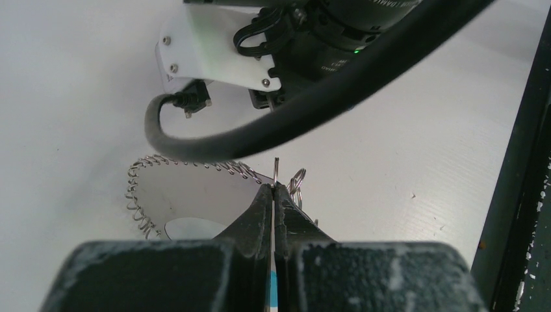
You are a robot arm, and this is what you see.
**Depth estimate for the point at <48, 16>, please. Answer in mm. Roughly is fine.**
354mm

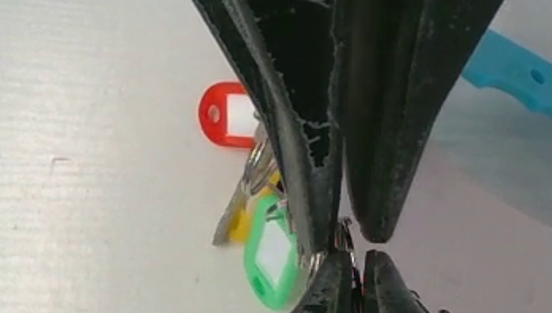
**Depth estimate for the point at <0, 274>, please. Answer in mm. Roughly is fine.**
236mm

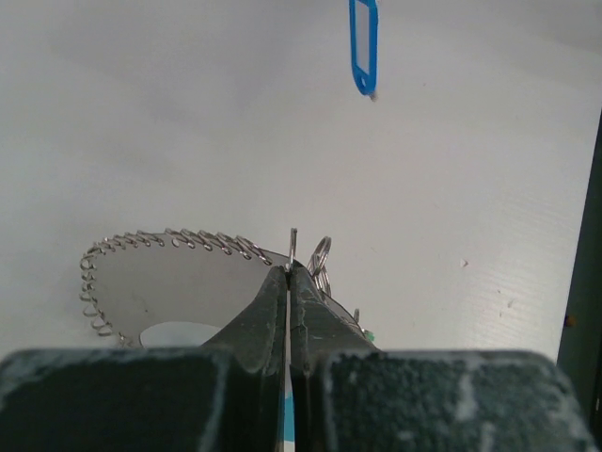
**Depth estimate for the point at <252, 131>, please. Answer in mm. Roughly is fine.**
322mm

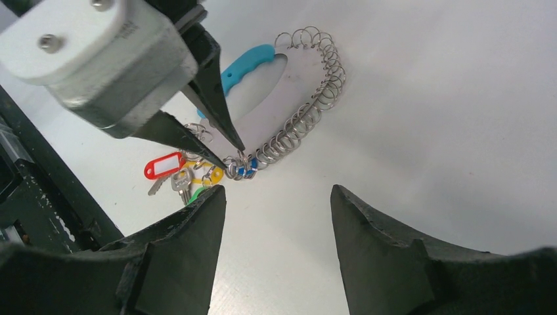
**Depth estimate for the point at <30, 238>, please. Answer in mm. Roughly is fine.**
320mm

